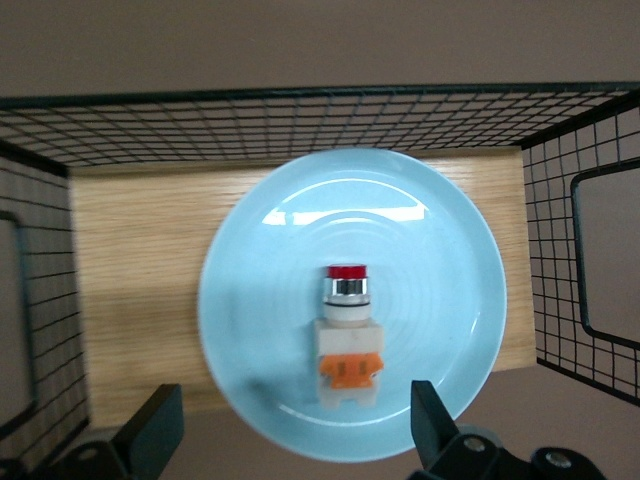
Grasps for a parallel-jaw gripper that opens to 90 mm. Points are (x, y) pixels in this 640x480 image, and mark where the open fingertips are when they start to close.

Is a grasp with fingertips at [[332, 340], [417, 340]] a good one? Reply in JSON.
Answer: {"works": false, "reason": "finger_hits_object"}

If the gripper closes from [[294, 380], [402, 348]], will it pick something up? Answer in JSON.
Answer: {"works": true}

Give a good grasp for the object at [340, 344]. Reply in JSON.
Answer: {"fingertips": [[298, 335], [395, 329]]}

